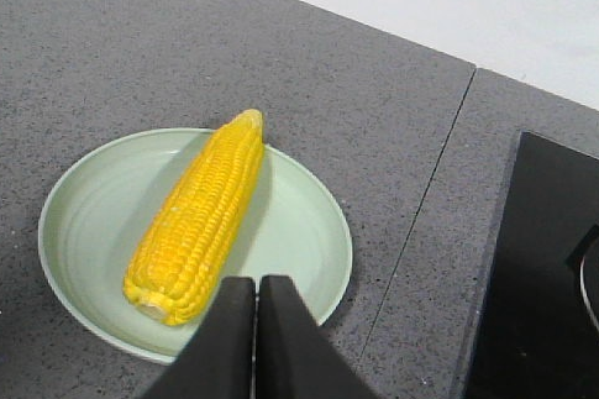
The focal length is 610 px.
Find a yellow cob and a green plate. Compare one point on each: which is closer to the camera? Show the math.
Yellow cob: at (180, 255), depth ≈ 34.0 cm
Green plate: at (101, 206), depth ≈ 40.5 cm
Depths: 34.0 < 40.5
Answer: yellow cob
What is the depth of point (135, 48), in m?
0.571
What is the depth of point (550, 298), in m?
0.419
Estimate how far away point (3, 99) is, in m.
0.483
